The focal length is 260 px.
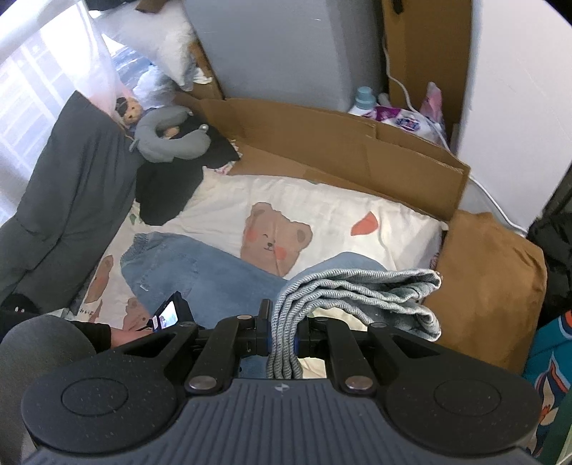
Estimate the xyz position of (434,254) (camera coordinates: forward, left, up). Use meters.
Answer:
(0.549, -0.349, -0.021)

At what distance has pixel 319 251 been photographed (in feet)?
2.14

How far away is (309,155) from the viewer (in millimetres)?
782

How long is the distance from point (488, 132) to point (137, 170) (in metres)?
1.03

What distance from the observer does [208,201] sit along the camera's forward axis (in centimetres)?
82.3

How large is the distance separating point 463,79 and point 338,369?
2.784 feet

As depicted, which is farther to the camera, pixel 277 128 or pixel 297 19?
pixel 277 128

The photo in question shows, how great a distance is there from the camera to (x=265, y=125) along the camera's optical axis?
0.80 meters

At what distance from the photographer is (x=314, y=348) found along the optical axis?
9.9 cm

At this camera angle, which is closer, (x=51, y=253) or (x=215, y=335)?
(x=215, y=335)

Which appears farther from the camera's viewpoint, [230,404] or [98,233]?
[98,233]

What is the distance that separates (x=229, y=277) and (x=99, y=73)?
2.918 feet

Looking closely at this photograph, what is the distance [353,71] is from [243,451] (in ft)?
2.53

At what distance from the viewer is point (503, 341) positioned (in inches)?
13.89

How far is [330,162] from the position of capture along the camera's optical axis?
2.442 ft

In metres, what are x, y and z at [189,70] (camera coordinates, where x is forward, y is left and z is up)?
(0.718, 0.309, 0.580)

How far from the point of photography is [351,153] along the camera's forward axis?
64.8cm
